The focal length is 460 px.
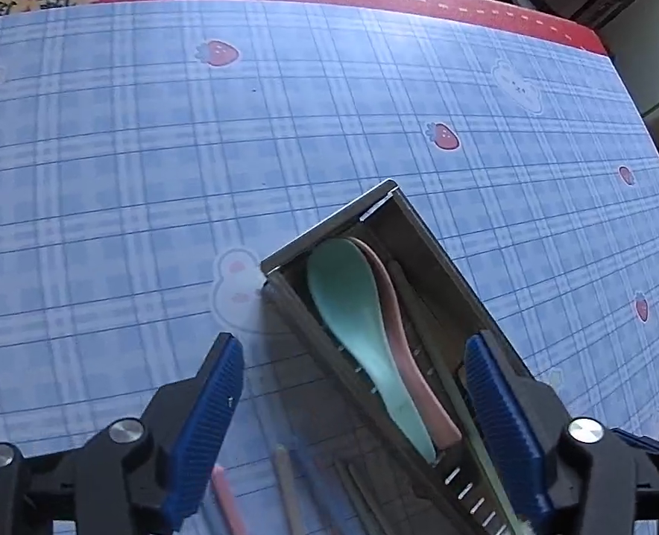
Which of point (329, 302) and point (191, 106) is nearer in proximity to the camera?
point (329, 302)

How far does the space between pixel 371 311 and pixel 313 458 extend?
89 millimetres

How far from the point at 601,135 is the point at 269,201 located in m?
0.401

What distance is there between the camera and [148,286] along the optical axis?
0.773 ft

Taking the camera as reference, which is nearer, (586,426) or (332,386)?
(586,426)

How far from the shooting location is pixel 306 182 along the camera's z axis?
0.948 feet

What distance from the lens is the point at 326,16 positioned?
339mm

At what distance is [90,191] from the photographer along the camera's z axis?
0.773 ft

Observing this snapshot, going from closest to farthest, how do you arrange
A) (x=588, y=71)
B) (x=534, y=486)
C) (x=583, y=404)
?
(x=534, y=486) → (x=583, y=404) → (x=588, y=71)

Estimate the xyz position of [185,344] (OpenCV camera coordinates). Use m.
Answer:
(-0.076, 0.041, 0.235)

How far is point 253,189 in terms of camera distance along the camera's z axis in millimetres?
274

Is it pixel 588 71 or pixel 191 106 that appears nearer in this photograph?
pixel 191 106

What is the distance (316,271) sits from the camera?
0.247 m

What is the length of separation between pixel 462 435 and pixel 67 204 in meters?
0.274

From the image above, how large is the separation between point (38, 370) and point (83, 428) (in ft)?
0.122

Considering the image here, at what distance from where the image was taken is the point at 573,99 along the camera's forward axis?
1.462 feet

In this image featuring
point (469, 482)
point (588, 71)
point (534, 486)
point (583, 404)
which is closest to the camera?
point (534, 486)

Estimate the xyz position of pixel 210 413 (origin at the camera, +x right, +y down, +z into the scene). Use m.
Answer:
(-0.025, 0.031, 0.093)

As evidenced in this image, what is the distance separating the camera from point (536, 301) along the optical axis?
333mm

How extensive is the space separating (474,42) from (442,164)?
167 mm

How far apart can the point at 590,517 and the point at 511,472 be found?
2.6 centimetres

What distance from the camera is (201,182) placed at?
263 mm

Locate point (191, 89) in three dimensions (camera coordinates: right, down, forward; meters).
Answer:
(-0.092, -0.114, 0.277)
